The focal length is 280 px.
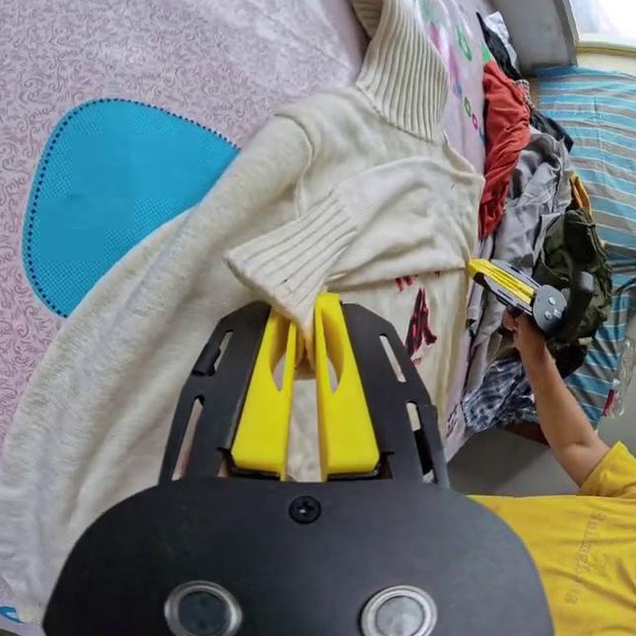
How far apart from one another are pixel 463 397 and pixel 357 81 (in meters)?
0.946

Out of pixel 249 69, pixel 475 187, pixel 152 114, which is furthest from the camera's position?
pixel 475 187

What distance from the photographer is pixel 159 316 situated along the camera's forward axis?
14.9cm

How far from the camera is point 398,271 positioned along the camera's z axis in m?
0.327

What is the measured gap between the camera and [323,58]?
0.208m

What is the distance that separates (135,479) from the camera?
177mm

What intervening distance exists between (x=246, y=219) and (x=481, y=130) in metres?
0.790

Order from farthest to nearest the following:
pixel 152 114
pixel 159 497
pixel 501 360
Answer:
pixel 501 360, pixel 152 114, pixel 159 497

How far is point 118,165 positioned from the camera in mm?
128

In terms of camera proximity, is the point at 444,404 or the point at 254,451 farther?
the point at 444,404

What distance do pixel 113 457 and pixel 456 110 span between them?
0.762 metres

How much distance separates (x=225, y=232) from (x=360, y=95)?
218 millimetres

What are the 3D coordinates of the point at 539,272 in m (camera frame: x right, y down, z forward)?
(0.673, -0.126, 0.681)

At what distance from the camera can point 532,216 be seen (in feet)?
2.016

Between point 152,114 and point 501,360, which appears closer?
point 152,114

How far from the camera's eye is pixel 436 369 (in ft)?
1.780

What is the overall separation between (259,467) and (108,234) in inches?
6.41

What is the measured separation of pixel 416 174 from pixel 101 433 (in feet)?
1.439

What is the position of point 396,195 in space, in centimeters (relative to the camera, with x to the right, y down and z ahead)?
(9.5, -14.4, 30.3)

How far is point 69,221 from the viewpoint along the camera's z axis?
11.7 cm

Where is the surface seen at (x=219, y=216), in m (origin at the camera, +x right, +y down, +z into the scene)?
(-0.059, -0.061, 0.152)

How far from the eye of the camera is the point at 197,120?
154 millimetres

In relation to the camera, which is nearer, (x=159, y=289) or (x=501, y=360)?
(x=159, y=289)
